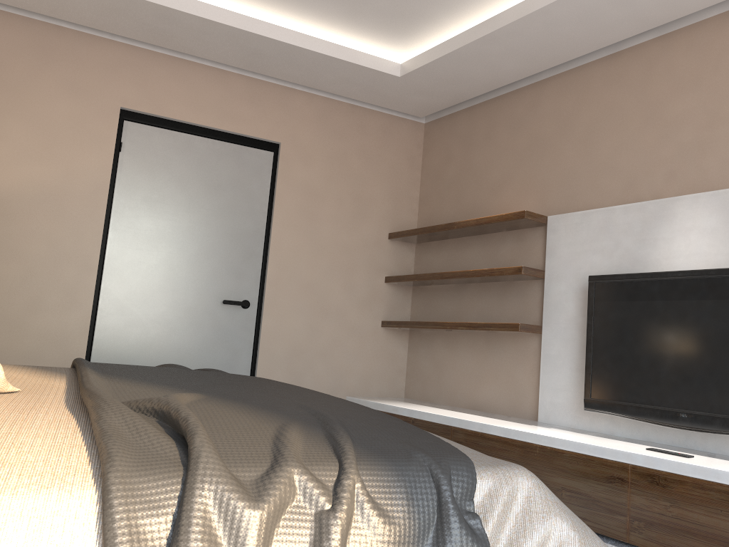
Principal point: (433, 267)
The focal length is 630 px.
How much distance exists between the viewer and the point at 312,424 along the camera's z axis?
109 cm

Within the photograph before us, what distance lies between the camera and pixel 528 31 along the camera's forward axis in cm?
340

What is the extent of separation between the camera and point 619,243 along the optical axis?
10.9ft

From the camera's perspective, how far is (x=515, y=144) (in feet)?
13.4

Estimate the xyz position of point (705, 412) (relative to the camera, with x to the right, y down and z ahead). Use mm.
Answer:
(1173, 623, 2697)

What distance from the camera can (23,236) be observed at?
3546mm

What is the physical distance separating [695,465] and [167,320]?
3.11m

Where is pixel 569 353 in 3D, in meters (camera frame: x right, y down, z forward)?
(0.76, 0.48, 3.47)

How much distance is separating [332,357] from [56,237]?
6.03 ft

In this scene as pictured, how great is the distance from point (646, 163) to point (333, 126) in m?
2.26

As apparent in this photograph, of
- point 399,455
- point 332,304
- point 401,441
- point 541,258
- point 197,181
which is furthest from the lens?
point 332,304

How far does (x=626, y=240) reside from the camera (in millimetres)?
3286

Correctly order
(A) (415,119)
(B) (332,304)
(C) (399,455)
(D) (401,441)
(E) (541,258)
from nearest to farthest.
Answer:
(C) (399,455)
(D) (401,441)
(E) (541,258)
(B) (332,304)
(A) (415,119)

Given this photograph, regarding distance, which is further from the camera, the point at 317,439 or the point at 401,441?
the point at 401,441

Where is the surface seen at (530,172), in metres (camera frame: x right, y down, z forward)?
(0.61, -0.60, 3.95)

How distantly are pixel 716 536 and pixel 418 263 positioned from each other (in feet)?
9.35

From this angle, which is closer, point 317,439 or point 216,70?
point 317,439

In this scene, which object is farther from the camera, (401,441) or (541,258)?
(541,258)

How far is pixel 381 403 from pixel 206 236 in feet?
5.18

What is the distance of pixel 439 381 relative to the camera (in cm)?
435

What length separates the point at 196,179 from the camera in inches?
161

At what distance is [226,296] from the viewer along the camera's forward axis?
4.11m

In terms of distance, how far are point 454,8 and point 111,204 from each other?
2.36 meters
